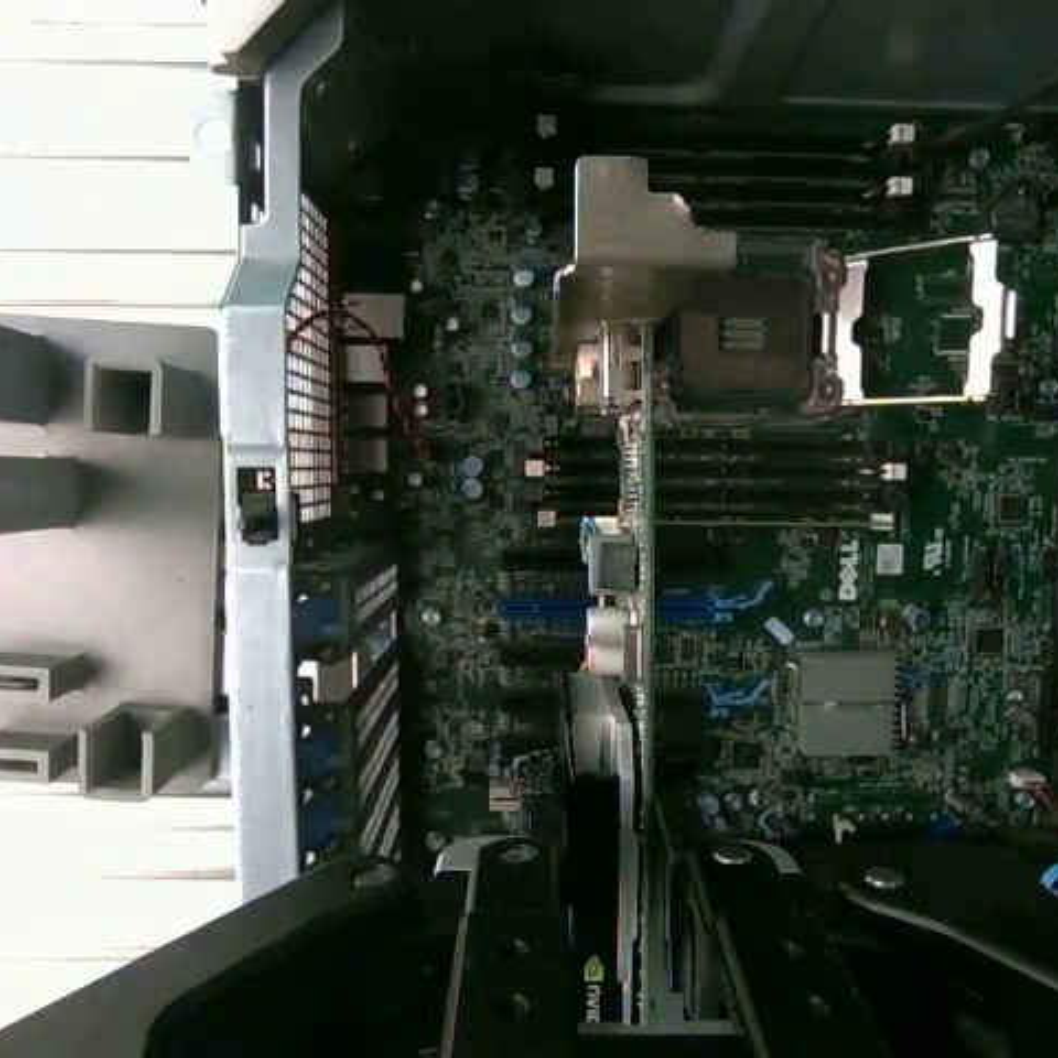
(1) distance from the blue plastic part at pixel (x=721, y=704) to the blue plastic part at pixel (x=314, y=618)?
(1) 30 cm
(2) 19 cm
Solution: 2
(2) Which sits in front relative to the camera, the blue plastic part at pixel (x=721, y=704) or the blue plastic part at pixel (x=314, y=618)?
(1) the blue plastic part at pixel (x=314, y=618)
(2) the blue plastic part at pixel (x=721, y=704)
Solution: 1
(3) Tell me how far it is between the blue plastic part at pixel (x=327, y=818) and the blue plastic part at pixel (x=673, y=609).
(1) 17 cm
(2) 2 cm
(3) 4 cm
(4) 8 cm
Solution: 1
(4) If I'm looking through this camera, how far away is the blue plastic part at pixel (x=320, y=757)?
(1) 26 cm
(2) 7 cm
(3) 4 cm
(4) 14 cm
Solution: 1
